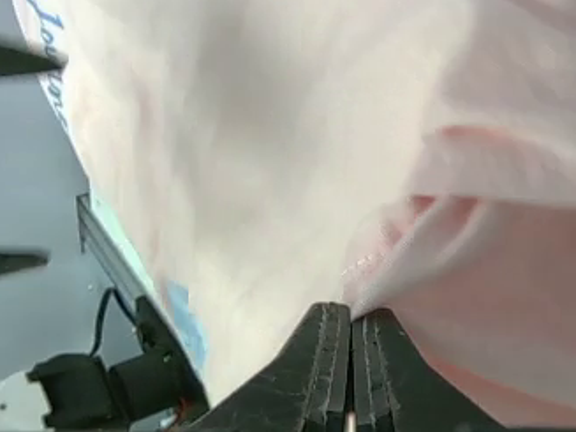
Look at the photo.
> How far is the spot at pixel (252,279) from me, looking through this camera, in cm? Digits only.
35.5
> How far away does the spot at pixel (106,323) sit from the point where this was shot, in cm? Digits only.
92.6
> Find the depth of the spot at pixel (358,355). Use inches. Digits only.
4.4
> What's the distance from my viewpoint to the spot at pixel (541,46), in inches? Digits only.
7.4
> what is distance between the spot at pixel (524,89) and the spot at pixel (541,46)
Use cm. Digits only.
1.4
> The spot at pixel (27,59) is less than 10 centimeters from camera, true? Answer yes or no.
No.
